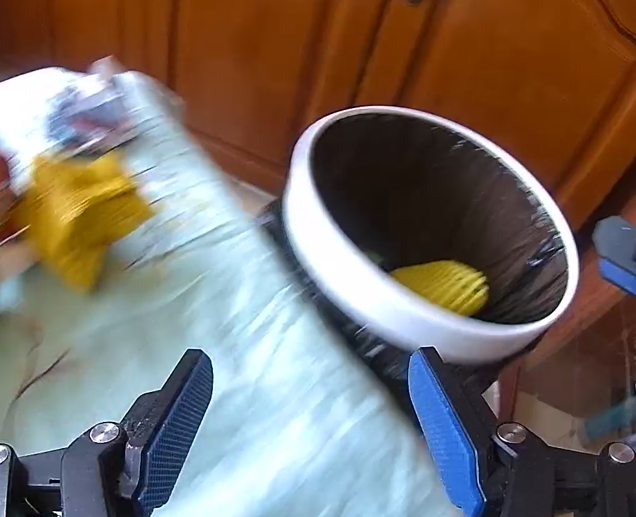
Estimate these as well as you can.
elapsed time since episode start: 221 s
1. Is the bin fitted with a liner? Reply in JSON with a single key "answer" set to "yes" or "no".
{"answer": "yes"}
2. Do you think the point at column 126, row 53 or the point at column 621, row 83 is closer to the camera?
point at column 621, row 83
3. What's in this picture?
A gripper's two jaws with blue pads are in front of a lined trash bin and a surface with a pale blue-green covering, with wooden cabinets behind.
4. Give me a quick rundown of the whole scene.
A white-rimmed bin with a dark plastic liner stands by brown wooden cabinet doors, with something yellow and ridged inside it. On the left, a pale blue-green covering holds a crumpled yellow item and some other blurry clutter. The gripper's jaws show at the bottom of the frame.
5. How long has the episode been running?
221 s
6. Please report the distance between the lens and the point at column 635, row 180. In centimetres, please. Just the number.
54.8
